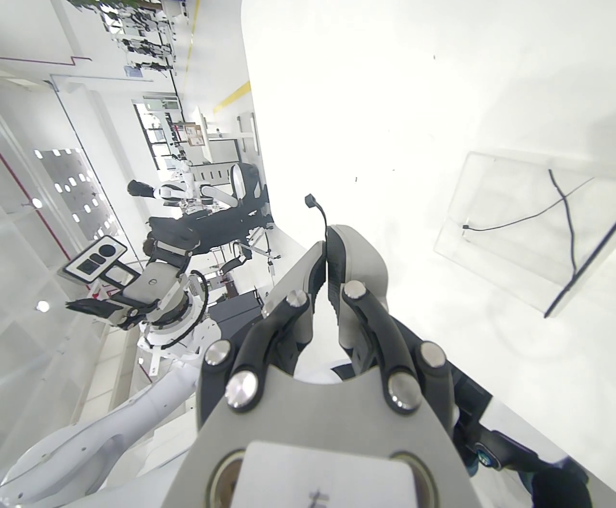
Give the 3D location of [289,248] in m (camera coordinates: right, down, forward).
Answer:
(-0.483, 0.150, 2.855)

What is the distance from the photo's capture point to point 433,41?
19.6 cm

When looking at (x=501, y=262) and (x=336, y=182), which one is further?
(x=336, y=182)

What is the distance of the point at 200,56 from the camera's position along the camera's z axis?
357.6 centimetres

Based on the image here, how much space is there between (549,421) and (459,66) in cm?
32.8

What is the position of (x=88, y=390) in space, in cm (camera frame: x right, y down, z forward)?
(-467.7, 301.7, 419.5)

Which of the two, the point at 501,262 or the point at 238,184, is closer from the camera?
the point at 501,262

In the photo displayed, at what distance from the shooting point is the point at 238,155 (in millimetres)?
3335

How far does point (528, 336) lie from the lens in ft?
0.634

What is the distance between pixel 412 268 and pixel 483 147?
0.160 m

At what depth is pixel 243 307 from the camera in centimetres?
441.2

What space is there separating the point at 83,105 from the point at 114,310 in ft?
23.550

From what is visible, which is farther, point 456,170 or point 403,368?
point 456,170

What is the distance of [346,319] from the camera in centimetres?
8.8

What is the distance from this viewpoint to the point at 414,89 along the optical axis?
22.2cm

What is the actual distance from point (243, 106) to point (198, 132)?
66.1 centimetres

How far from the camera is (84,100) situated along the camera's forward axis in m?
4.549

